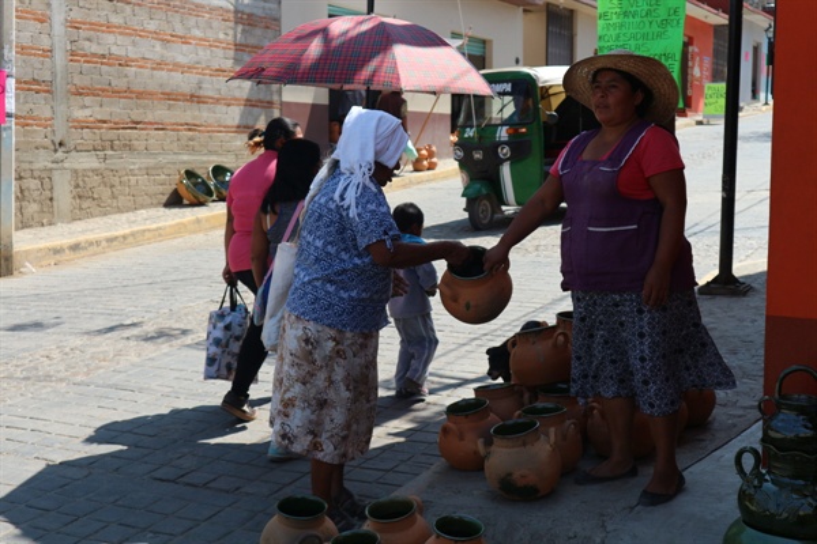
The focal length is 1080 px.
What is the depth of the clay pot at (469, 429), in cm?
482.0
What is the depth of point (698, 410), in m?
5.141
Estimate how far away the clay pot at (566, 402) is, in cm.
500.0
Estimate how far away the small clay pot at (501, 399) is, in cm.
516.4
